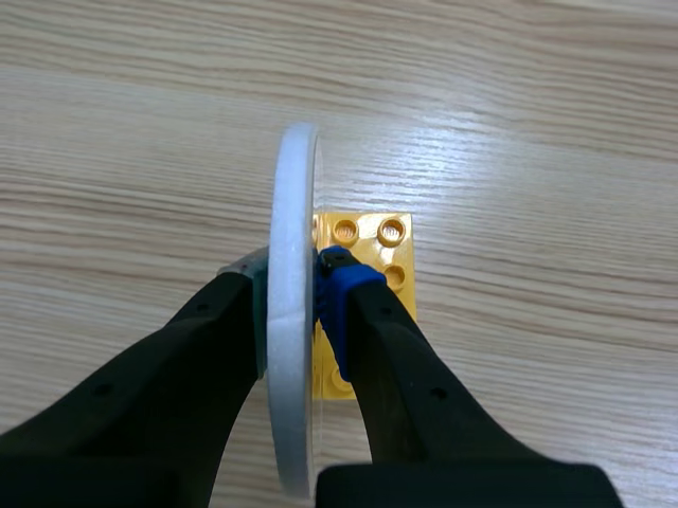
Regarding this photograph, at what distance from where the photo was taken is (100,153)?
17.5 cm

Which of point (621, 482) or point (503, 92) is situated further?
point (503, 92)

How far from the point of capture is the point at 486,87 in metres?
0.199

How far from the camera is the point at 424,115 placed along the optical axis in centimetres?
19.2

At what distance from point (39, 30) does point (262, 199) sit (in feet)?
0.430

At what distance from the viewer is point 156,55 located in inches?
7.42

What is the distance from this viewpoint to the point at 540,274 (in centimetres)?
17.9

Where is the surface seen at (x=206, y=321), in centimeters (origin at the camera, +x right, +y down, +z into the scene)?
(-2.8, 1.4, 8.3)

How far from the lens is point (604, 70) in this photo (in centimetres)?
20.8

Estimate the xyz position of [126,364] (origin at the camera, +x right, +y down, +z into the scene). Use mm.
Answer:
(-36, 19, 68)

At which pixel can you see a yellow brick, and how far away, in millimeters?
(374, 235), 148 millimeters

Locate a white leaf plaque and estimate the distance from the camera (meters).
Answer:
(292, 179), 0.089 meters

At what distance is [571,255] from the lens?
182 mm

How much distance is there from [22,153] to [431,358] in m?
0.190

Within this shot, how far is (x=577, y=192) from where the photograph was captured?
190 mm

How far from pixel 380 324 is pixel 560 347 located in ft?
0.404

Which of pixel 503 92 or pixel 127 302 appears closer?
pixel 127 302

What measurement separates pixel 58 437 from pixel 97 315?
0.402ft

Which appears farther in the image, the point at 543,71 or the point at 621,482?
the point at 543,71
